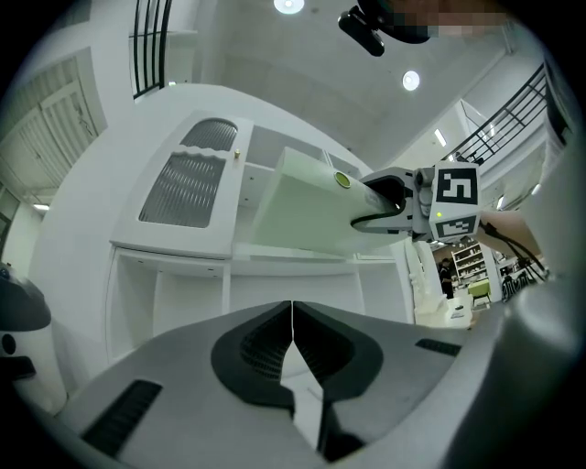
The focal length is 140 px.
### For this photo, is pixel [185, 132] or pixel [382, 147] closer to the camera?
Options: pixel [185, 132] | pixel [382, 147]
pixel [185, 132]

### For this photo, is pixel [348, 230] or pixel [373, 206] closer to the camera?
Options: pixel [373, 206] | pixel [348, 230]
pixel [373, 206]

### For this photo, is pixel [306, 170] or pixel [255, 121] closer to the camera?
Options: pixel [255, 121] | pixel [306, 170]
pixel [306, 170]

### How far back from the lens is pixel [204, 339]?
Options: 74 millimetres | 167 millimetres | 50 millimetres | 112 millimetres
50 millimetres

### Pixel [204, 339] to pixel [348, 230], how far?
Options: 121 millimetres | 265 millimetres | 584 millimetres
265 millimetres

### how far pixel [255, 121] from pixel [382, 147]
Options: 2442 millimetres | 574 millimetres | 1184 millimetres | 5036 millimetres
5036 millimetres

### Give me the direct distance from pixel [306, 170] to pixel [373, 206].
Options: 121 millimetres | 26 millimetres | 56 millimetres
121 millimetres

